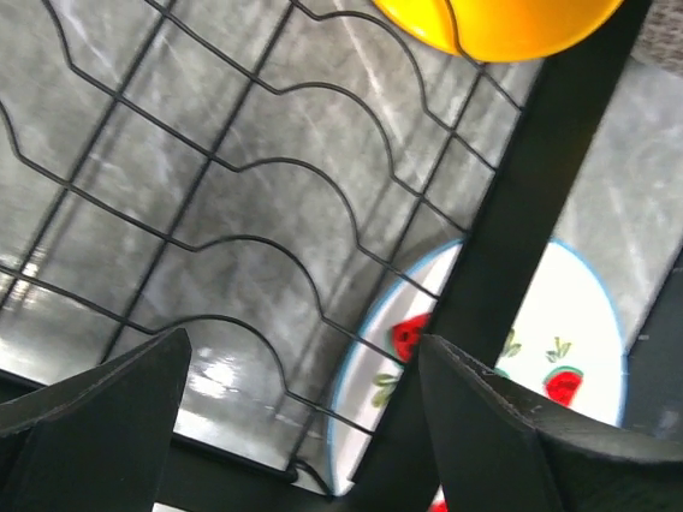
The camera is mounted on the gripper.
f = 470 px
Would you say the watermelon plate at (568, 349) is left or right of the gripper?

For alignment with the watermelon plate at (568, 349), the direction of travel is right.

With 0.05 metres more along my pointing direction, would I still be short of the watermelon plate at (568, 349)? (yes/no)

Yes

